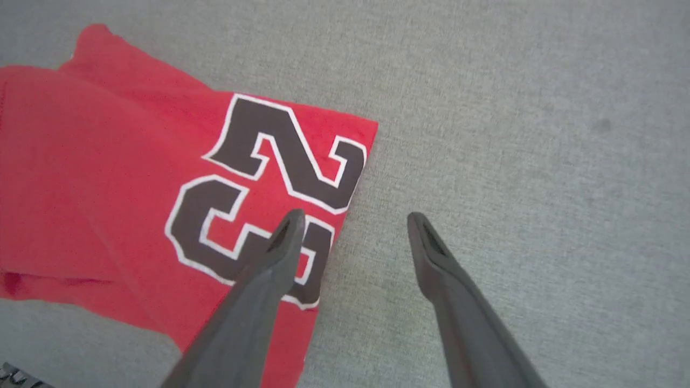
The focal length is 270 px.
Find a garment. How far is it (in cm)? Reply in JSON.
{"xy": [107, 189], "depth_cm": 14.0}
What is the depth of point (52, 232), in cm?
14.5
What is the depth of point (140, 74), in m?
0.162
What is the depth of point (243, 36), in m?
0.176
